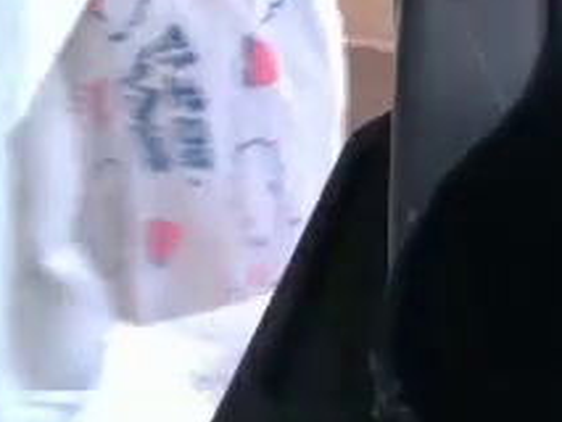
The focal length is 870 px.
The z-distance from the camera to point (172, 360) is 20 inches.
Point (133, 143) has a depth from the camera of 21 inches.
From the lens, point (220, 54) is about 20 inches away.
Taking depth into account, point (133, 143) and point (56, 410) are 6 inches apart.
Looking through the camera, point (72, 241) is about 20 inches away.
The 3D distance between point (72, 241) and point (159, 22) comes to 5 inches.
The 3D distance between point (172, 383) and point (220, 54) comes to 7 inches.
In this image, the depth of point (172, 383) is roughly 20 inches.
